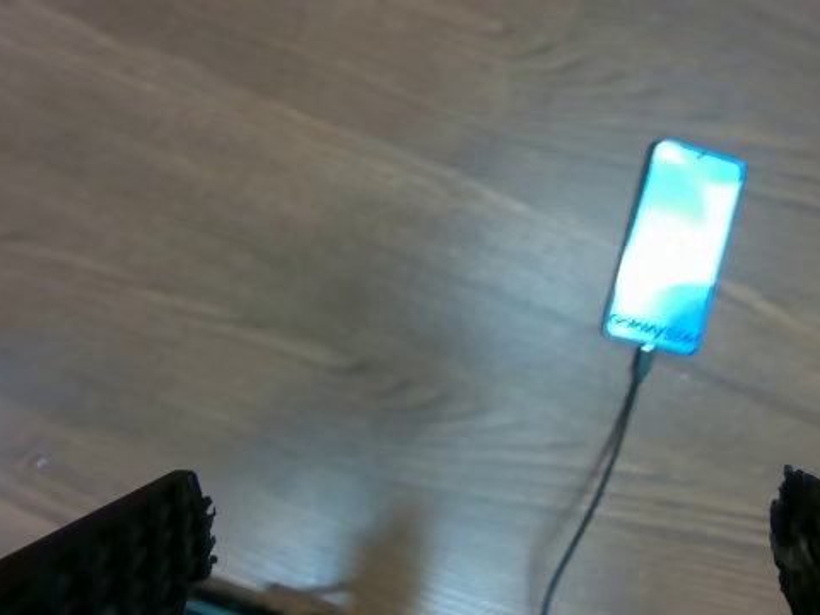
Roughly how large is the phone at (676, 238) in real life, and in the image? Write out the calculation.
True size ≈ 15.6 cm
Edges: (648, 346), (700, 149)
Apparent size = √((700 − 648)² + (346 − 149)²) = 204 px
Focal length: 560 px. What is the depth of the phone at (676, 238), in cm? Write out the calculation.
Depth = focal length × true size ÷ apparent size = 560 × 15.6 ÷ 204 = 42.8 cm
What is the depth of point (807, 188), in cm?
44.0
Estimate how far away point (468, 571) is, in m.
0.43
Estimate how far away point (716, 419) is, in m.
0.44
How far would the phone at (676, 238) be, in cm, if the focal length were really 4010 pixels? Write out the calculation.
Depth = focal length × true size ÷ apparent size = 4010 × 15.6 ÷ 204 = 306.6 cm
